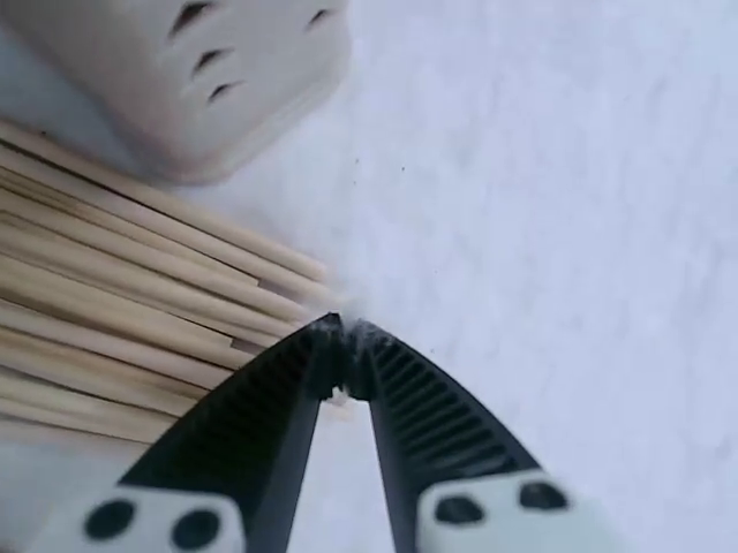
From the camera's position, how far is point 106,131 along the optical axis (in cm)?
15.4

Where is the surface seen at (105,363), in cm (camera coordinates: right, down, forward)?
(-7.7, 2.4, 14.6)

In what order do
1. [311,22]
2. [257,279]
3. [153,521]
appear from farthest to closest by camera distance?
[257,279] → [311,22] → [153,521]

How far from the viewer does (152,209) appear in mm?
150

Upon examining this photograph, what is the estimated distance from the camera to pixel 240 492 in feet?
0.27

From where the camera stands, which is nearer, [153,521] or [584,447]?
[153,521]

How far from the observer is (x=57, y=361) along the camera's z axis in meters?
0.14

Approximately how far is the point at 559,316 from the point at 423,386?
77mm

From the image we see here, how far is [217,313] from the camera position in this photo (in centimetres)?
15.1

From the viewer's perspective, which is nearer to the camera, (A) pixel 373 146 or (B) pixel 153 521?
(B) pixel 153 521

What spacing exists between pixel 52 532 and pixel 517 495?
67 mm

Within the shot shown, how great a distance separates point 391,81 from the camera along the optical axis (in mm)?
166

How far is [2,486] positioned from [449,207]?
153mm

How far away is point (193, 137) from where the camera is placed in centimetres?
12.4

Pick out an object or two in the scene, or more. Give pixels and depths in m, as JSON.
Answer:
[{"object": "chopsticks", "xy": [117, 312], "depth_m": 0.145}]

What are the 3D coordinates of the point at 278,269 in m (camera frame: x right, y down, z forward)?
(-0.030, -0.002, 0.155)

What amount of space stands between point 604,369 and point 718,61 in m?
0.12

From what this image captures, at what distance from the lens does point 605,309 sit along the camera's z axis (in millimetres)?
171
